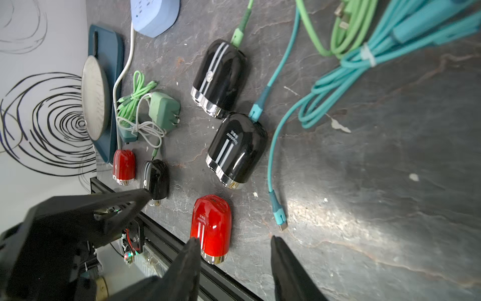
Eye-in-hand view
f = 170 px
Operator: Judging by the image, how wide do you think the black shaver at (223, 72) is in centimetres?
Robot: 5.2 centimeters
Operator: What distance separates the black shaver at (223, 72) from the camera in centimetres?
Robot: 16.7 centimeters
